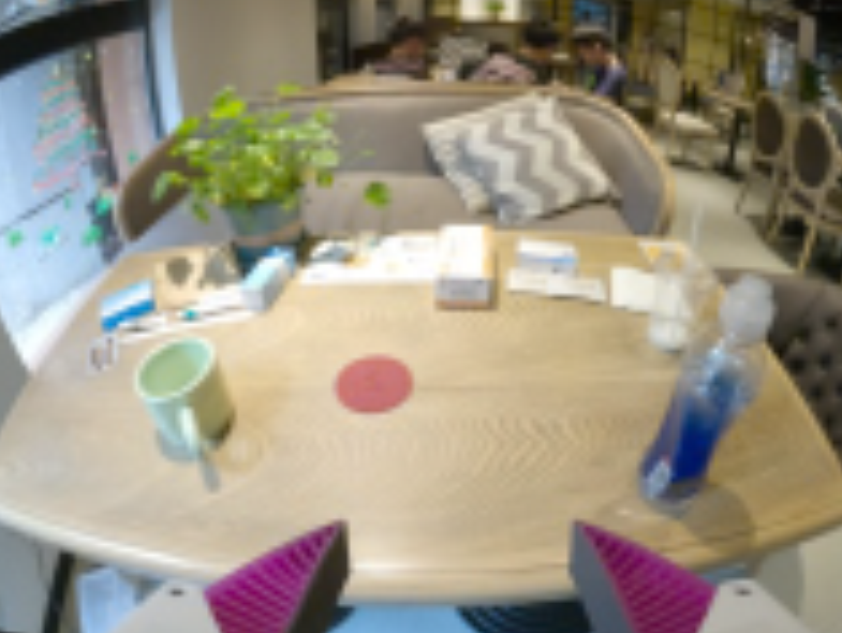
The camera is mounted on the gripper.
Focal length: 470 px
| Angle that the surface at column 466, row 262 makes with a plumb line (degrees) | 88 deg |
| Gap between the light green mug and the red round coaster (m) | 0.117 m |
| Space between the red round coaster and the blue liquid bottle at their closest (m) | 0.254 m |
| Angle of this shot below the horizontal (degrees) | 37 deg |
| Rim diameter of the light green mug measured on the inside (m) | 0.095 m |
